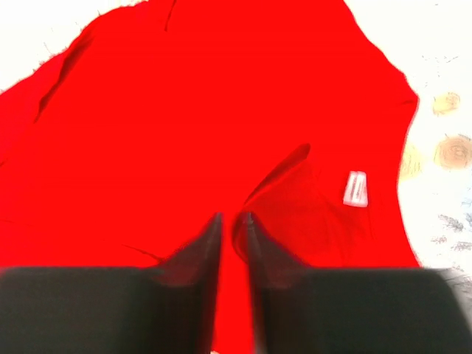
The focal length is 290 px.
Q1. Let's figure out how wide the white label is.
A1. about 1.7 cm

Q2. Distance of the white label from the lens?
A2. about 23.2 cm

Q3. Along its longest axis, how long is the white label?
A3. about 2.8 cm

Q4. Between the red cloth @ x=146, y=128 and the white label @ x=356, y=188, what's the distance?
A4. about 21.7 cm

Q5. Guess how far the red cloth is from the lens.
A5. about 30.9 cm

